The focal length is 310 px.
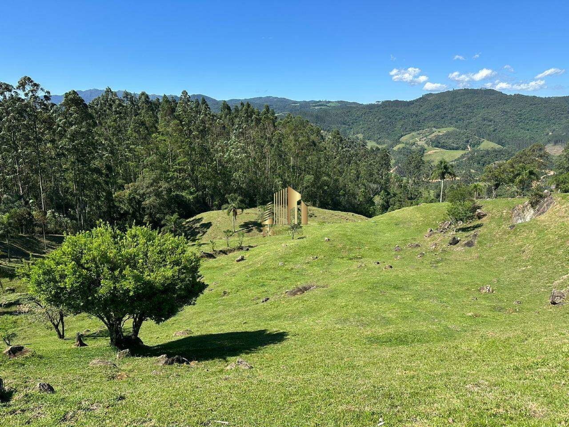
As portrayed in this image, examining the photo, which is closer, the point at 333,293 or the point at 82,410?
the point at 82,410

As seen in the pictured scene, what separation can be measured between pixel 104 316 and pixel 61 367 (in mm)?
5892

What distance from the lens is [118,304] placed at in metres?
29.0

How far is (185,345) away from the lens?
113ft

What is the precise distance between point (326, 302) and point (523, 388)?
29.5m

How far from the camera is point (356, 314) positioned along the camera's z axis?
39094 millimetres

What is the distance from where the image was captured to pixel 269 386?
20.1 metres

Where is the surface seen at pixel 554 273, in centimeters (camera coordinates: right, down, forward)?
(3805, 850, 4431)

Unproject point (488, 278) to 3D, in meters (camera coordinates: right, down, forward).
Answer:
(31.79, 10.16, 48.97)

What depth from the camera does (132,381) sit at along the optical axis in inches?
864

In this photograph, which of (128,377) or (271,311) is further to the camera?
(271,311)

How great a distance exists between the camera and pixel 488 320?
1359 inches

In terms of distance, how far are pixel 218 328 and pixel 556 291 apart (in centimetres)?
4168

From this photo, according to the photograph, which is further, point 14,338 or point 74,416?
point 14,338

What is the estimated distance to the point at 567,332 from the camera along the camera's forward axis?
24.9 meters

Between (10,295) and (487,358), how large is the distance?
81.7 meters

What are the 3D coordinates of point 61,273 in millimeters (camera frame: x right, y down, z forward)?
(-20441, 5471, 28734)

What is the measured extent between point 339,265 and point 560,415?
170ft

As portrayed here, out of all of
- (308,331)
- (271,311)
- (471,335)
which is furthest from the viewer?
(271,311)

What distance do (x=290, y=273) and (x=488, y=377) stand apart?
152 ft

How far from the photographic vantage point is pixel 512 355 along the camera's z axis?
21703 mm

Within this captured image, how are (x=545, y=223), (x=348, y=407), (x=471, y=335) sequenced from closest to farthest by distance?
(x=348, y=407), (x=471, y=335), (x=545, y=223)

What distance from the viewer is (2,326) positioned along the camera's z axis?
36.6m
